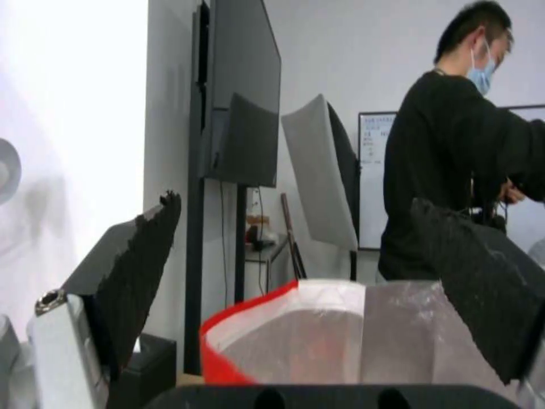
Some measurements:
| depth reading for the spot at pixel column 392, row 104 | 268.1 cm |
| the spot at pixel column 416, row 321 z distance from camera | 35.2 cm |
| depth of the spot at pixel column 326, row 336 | 36.9 cm |
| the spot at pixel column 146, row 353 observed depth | 62.9 cm |
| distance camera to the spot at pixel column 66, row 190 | 81.8 cm |
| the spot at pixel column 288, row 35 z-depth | 291.3 cm |
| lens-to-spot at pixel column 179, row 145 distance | 92.2 cm |
